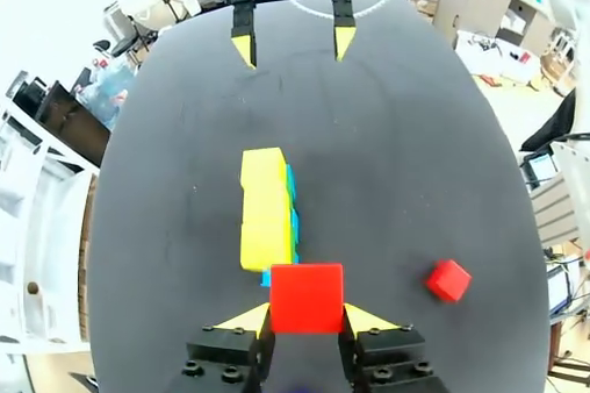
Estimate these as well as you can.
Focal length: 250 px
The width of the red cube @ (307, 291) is 30 mm.
